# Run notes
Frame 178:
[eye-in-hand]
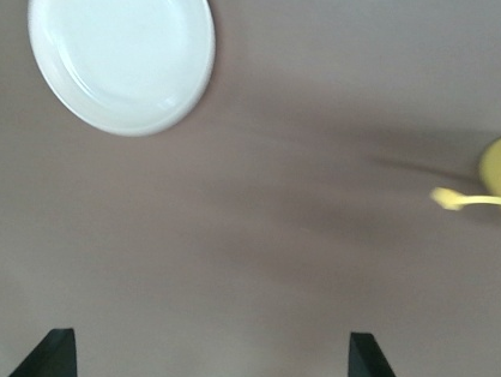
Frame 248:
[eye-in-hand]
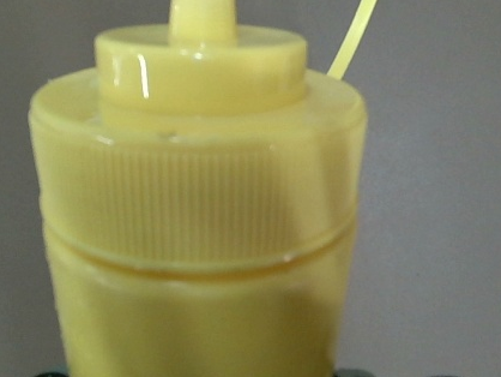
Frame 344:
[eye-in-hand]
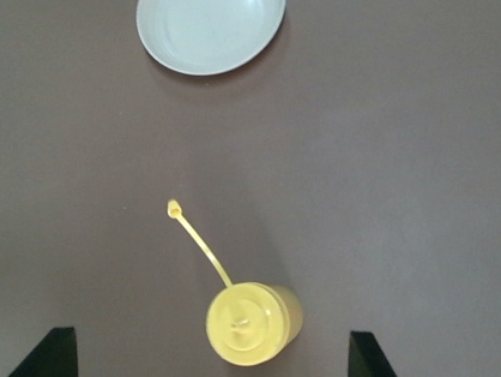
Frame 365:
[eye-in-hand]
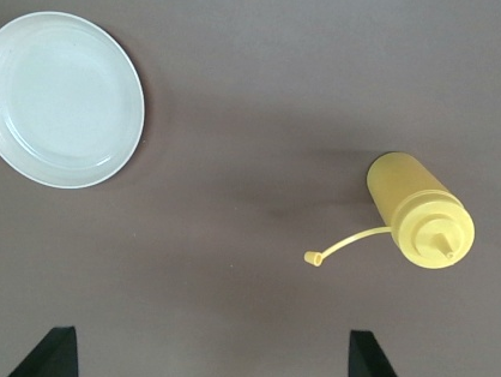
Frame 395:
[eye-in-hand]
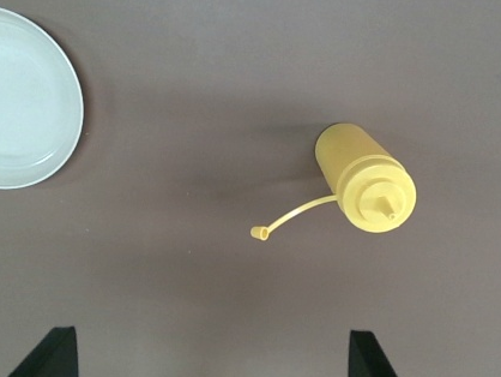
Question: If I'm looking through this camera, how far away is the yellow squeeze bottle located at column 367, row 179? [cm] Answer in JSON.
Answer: {"result_cm": 38.3}

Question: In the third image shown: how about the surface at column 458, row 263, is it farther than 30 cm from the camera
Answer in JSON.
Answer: {"result": true}

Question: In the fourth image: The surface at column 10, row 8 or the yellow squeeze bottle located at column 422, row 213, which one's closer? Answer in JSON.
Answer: {"result": "yellow squeeze bottle located at column 422, row 213"}

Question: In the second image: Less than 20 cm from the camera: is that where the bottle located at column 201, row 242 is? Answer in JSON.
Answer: {"result": true}

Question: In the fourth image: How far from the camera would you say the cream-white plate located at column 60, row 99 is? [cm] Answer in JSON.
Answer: {"result_cm": 53.7}

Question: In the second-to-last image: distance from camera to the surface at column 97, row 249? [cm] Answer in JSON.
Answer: {"result_cm": 59.9}

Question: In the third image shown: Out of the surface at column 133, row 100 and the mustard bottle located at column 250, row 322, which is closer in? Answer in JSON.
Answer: {"result": "mustard bottle located at column 250, row 322"}

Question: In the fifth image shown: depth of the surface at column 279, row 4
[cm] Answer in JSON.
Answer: {"result_cm": 48.7}

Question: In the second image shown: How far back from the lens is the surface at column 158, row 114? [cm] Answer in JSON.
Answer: {"result_cm": 7.0}

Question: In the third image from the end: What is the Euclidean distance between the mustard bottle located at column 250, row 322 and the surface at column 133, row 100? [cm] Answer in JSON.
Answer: {"result_cm": 37.0}

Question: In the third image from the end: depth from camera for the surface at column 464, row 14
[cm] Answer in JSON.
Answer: {"result_cm": 54.8}

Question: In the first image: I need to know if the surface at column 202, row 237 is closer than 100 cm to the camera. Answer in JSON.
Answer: {"result": true}

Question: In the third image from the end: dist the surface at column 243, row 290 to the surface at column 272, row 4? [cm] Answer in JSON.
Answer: {"result_cm": 38.8}

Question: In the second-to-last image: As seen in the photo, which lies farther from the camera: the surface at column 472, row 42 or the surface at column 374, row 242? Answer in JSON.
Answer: {"result": "surface at column 374, row 242"}

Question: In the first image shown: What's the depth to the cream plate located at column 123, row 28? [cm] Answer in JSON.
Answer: {"result_cm": 47.3}

